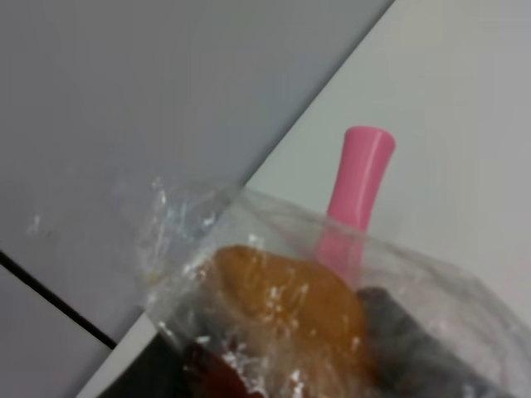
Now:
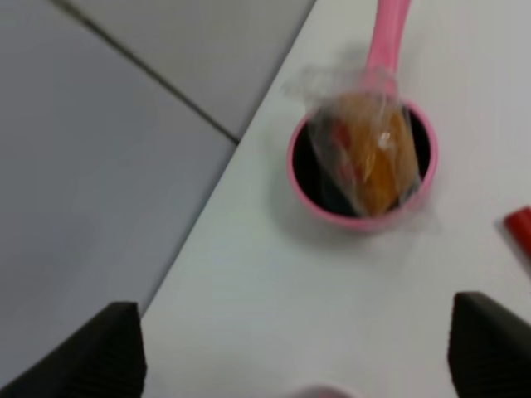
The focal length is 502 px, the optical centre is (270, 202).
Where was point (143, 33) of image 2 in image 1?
out of view
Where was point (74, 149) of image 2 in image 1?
out of view
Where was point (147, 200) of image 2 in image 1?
out of view
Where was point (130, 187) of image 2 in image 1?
out of view
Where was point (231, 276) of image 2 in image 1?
out of view
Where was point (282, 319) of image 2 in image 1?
out of view
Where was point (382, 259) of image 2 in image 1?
out of view
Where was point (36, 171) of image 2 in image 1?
out of view
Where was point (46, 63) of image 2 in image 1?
out of view
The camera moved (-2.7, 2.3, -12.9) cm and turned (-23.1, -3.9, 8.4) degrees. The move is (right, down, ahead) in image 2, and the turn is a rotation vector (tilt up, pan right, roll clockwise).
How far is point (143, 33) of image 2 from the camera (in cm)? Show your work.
In image 1: out of view, so can't triangulate
Estimated depth ≈ 28.4 cm
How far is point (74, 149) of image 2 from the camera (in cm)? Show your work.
In image 1: out of view, so can't triangulate
Estimated depth ≈ 28.4 cm
